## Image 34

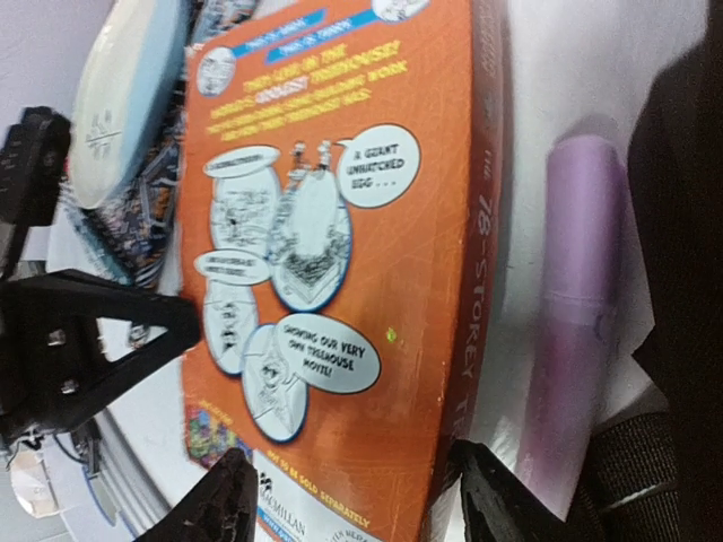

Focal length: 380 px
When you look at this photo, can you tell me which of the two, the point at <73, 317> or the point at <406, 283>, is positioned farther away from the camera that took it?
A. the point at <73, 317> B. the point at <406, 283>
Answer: A
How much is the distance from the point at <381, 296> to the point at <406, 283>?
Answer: 0.8 cm
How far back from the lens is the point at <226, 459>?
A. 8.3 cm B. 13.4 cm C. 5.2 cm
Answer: A
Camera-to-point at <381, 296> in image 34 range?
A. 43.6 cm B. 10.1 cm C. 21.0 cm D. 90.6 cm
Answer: B
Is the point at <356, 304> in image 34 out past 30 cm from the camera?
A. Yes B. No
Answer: B
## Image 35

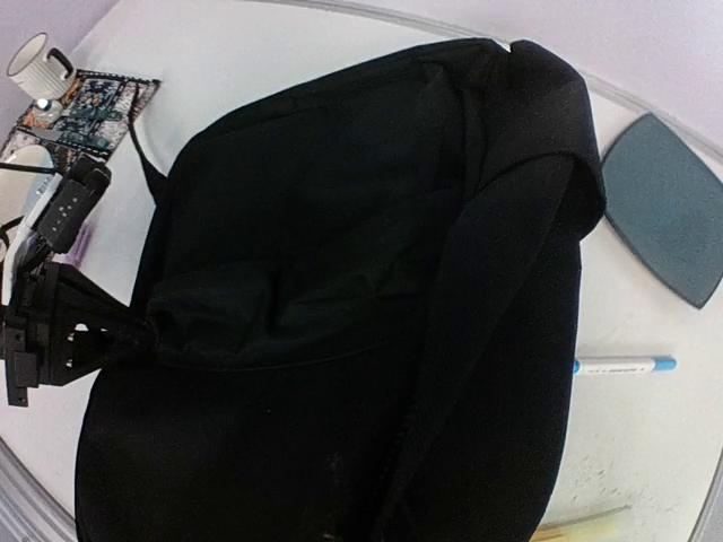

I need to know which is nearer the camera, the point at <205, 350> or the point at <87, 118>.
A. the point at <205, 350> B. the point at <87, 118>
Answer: A
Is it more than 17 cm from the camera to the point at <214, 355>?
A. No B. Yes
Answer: B
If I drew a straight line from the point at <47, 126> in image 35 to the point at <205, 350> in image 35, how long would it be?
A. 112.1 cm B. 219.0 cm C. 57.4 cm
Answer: C
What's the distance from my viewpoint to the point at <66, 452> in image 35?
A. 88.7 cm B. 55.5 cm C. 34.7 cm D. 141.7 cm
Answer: C
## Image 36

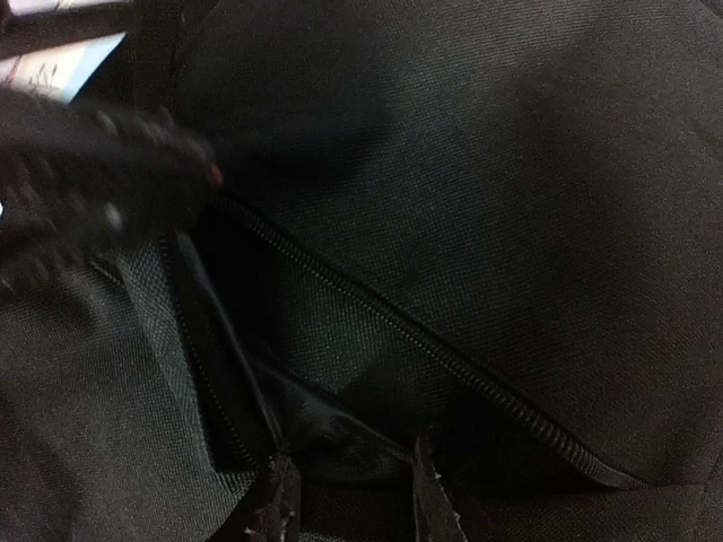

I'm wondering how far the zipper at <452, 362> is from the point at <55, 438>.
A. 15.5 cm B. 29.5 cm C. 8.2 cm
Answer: A
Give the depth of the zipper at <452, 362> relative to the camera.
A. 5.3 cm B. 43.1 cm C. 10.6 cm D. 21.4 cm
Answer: C
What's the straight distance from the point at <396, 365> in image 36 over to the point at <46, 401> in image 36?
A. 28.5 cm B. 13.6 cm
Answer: B
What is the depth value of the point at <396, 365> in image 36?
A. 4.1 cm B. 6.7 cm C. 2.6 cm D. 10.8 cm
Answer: D
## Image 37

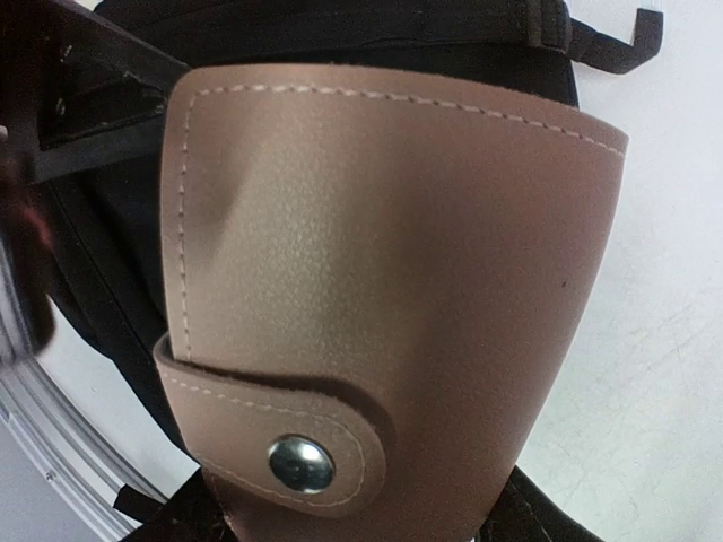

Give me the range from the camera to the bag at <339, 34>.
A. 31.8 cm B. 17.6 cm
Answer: B
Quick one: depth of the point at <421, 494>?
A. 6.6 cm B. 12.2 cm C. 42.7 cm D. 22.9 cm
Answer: A
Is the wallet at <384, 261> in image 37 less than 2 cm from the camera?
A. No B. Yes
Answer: A
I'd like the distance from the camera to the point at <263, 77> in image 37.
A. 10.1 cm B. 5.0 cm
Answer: B
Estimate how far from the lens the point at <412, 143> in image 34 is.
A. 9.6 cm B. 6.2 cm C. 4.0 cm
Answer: A
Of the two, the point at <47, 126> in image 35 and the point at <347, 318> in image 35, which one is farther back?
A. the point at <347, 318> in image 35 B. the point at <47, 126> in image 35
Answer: B
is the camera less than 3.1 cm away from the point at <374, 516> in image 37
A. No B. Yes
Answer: A
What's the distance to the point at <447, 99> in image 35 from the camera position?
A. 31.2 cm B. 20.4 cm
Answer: A
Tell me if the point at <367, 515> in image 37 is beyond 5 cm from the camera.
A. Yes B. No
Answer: A
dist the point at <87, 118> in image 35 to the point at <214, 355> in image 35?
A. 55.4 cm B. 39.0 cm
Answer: A
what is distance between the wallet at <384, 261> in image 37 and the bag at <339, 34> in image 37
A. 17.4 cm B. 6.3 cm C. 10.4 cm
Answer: A
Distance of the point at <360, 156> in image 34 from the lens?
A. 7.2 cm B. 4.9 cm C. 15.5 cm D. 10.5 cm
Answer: D
